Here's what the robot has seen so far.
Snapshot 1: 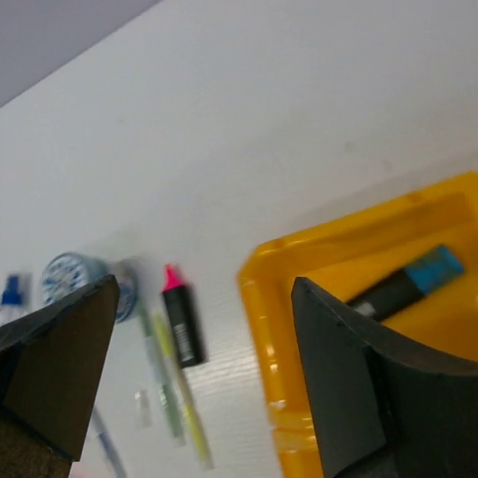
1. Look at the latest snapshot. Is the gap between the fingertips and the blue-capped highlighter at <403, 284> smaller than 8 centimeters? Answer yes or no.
No.
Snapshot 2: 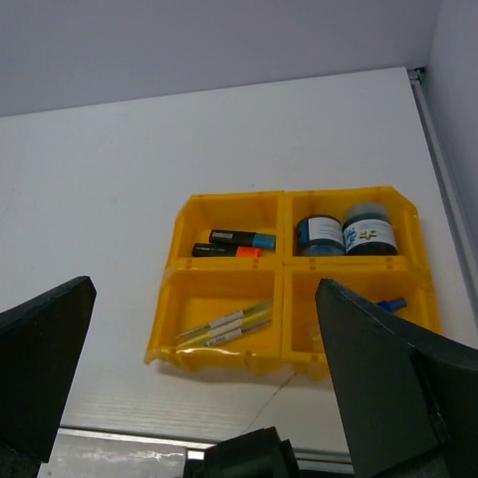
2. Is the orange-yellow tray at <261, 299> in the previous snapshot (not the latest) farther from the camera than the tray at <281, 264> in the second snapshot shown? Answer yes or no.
No.
